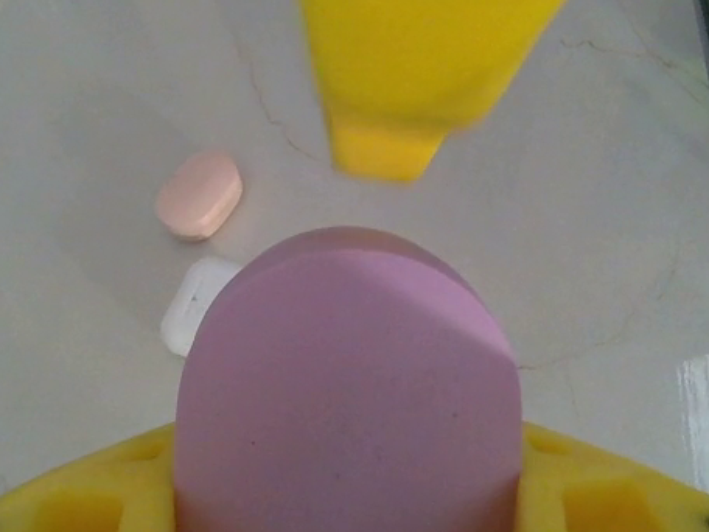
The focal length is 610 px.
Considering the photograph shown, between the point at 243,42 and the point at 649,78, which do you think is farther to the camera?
the point at 243,42

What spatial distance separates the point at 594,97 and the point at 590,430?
0.707 feet

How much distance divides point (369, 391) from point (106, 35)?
508 millimetres

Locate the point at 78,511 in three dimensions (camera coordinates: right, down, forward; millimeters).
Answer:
(-31, 27, 69)

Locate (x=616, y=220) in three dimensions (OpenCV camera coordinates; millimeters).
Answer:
(151, -27, 354)

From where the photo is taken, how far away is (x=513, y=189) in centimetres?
37.2

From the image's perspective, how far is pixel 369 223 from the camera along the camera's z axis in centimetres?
37.2

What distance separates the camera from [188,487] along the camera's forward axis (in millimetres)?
69

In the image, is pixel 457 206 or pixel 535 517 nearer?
pixel 535 517

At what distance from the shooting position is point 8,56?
487 millimetres

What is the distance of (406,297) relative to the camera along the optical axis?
68 mm

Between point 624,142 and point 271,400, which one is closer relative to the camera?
point 271,400

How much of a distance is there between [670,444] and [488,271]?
12.1cm

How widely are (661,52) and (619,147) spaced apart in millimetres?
89

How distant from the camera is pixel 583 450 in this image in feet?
0.254

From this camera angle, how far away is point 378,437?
68 millimetres

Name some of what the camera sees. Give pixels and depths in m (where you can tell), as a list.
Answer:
- lilac charging case [349,402]: 0.067 m
- marble tabletop [25,91]: 0.465 m
- white case [199,301]
- pink case [199,193]: 0.366 m

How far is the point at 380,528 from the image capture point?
6.9cm
